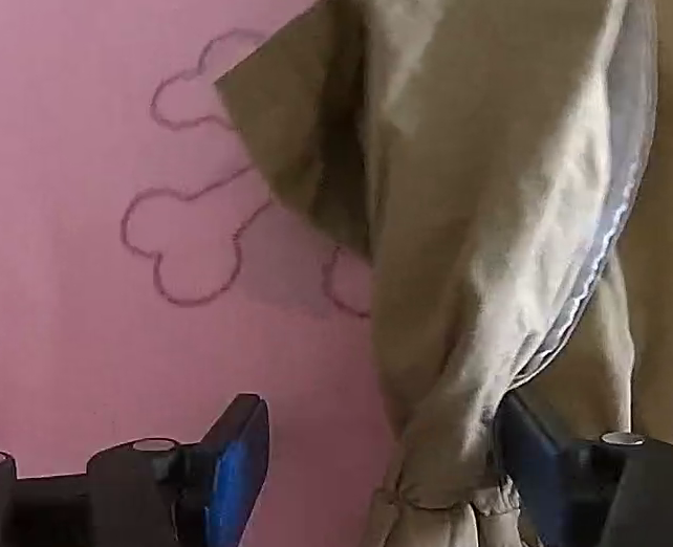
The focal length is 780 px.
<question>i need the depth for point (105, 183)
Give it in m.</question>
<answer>0.193 metres</answer>
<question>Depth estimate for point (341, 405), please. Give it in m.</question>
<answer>0.176 metres</answer>
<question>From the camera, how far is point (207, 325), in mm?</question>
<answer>181 millimetres</answer>
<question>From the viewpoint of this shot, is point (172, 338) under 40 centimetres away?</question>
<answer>yes</answer>
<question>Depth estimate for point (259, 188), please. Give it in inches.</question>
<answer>7.5 inches</answer>
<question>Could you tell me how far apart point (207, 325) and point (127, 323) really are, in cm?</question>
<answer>1.9 centimetres</answer>
